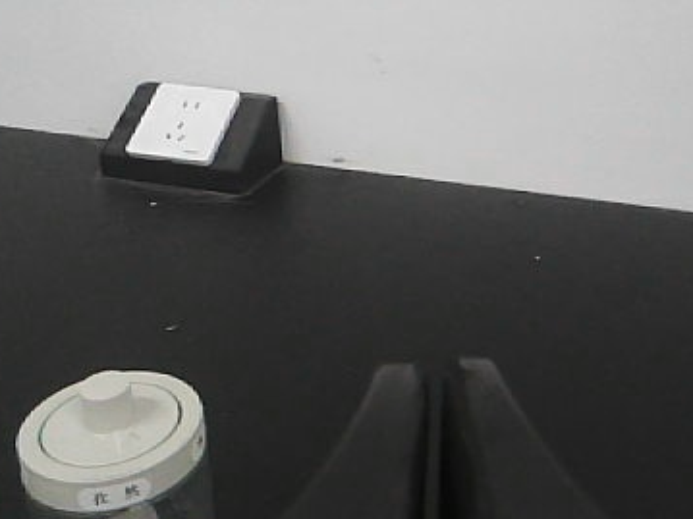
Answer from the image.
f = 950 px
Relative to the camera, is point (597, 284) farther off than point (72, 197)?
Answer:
no
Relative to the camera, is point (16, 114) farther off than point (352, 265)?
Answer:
yes
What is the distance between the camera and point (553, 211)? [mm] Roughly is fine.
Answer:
816
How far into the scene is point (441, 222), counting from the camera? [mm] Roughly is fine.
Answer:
804
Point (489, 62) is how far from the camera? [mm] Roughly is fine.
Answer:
818
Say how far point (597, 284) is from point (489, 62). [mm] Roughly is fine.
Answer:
235
